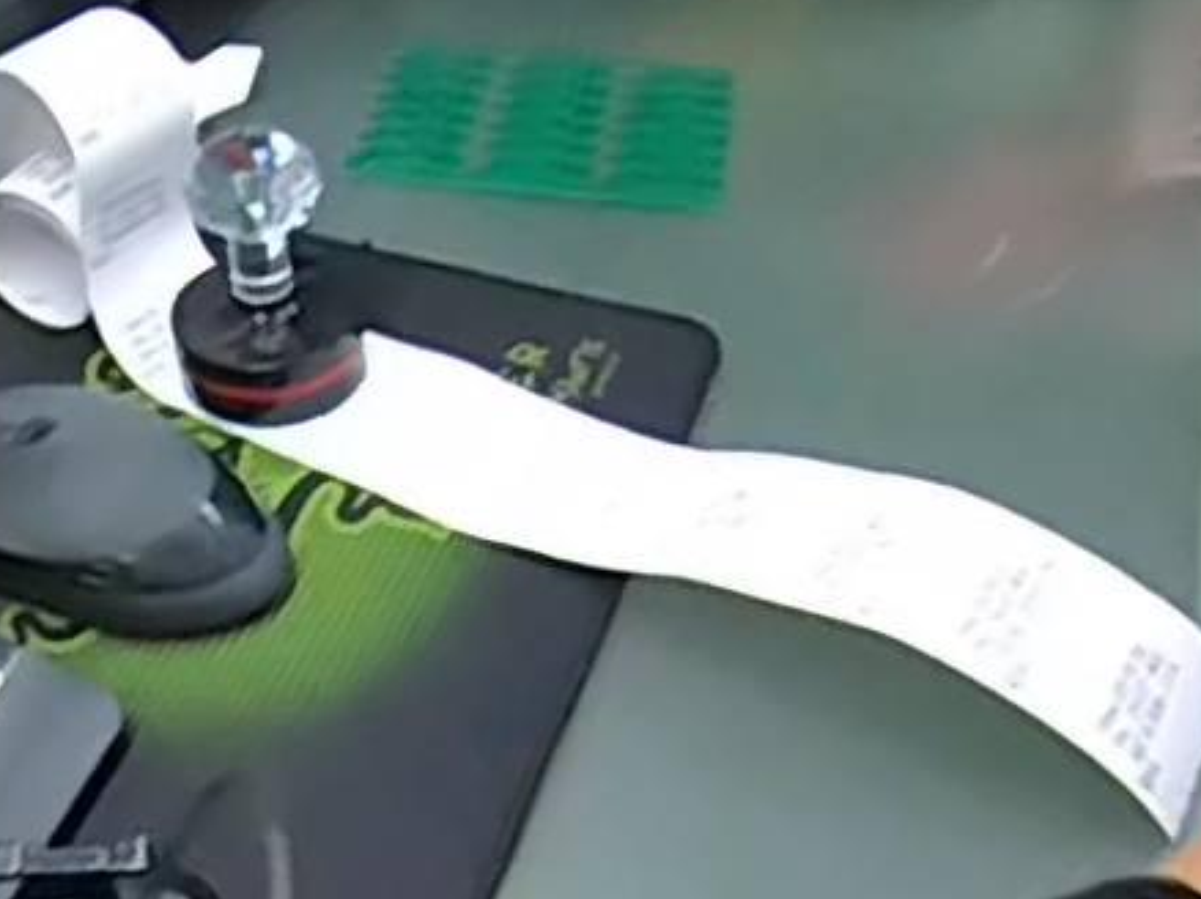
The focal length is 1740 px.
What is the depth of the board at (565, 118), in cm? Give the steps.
Edge pixels: (366, 111), (730, 145)
Physical size ~ 12.7 cm
Size in pixels = sqrt((730 - 366)**2 + (145 - 111)**2) = 366 px
Depth = focal length * physical size / size in pixels = 1740 * 12.7 / 366 = 60.4 cm
